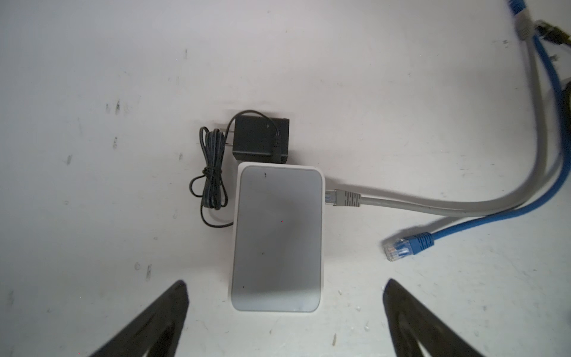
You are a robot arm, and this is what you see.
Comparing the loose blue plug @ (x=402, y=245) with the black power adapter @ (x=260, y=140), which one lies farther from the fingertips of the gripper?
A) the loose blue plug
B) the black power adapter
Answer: A)
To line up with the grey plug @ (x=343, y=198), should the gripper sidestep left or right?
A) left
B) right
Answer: B)
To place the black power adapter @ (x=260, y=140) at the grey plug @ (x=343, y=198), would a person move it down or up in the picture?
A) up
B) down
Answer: B)
